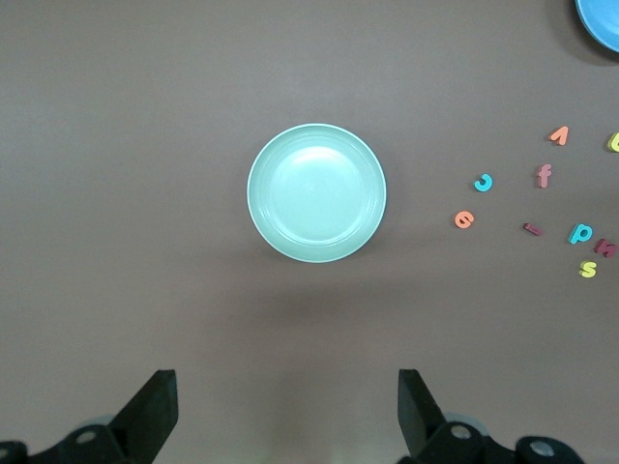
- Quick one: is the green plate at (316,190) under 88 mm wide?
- Nope.
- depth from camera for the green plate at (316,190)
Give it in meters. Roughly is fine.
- 0.55 m.
